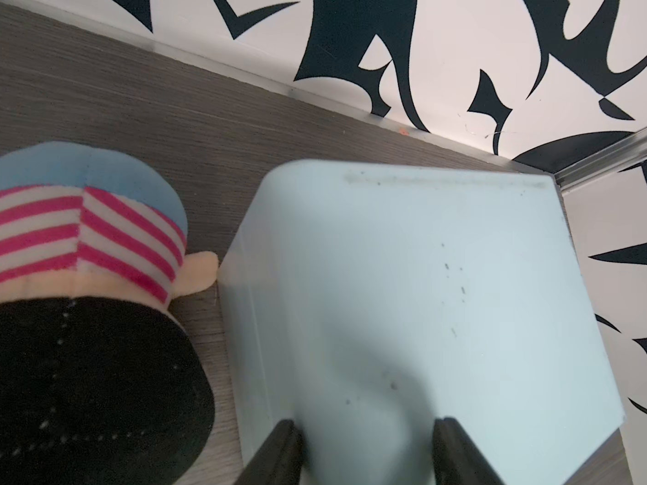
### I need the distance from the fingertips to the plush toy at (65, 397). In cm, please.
10.1 centimetres

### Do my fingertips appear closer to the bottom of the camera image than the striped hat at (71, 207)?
yes

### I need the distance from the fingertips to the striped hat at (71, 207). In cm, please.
15.4 centimetres

